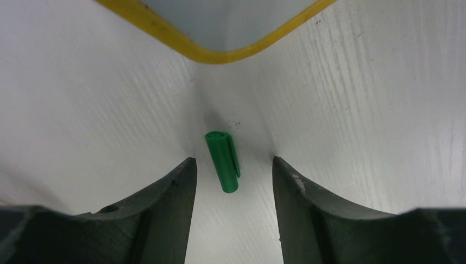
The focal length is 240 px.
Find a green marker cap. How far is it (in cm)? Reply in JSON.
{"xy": [218, 139], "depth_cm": 13.3}
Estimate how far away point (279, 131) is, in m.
0.14
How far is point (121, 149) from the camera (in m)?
0.15
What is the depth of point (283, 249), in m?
0.12
